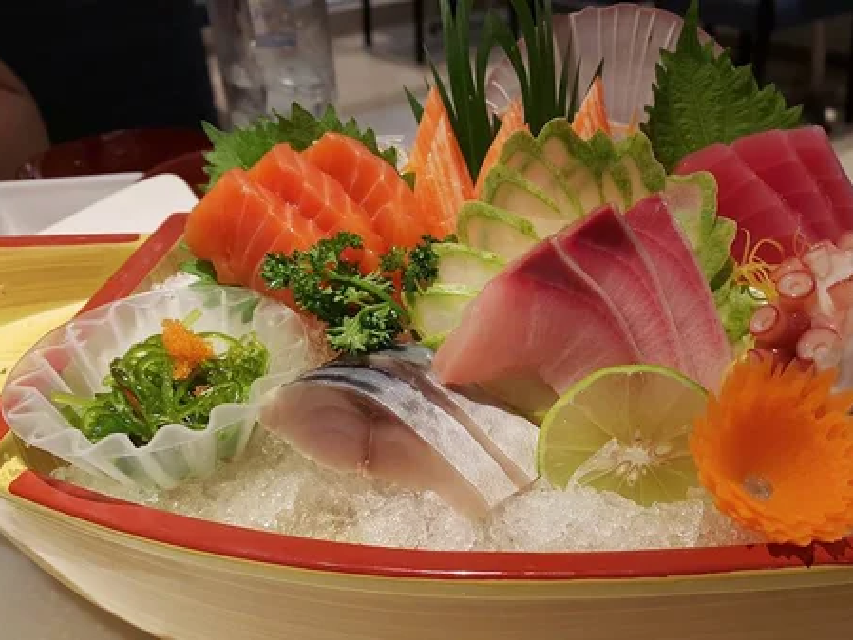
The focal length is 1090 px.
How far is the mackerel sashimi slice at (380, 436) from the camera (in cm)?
30.8
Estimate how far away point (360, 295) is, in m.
0.345
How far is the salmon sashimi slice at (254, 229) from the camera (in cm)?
37.5
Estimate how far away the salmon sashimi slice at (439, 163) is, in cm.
41.3
